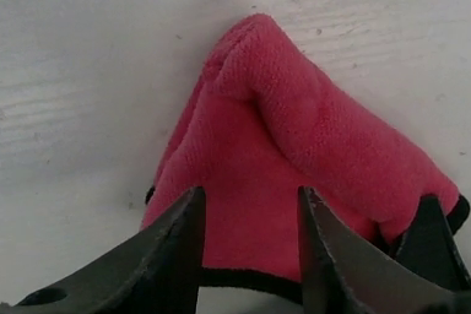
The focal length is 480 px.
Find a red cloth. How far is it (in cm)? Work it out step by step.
Position in the image: (266, 126)
Opposite edges: (210, 268), (356, 102)
Apparent size = √((356 - 210)² + (268 - 102)²) = 221 px
True size ≈ 9.1 cm
Depth = focal length · true size / apparent size = 480 · 9.1 / 221 = 19.8 cm
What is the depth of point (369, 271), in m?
0.08
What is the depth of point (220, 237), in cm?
19.5
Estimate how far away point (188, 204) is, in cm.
12.3
